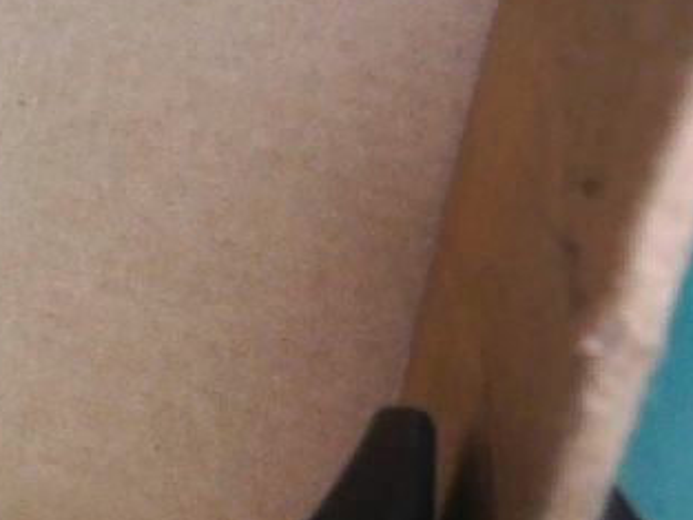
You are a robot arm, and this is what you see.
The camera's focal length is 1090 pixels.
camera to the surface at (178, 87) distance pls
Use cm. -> Approximately 17.7cm.
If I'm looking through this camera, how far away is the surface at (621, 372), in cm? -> Approximately 7.5cm.
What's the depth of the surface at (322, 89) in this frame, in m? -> Approximately 0.172m.
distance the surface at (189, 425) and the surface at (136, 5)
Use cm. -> Approximately 6.9cm.
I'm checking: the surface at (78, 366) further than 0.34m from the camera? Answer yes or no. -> No.
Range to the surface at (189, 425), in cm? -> Approximately 18.8cm.
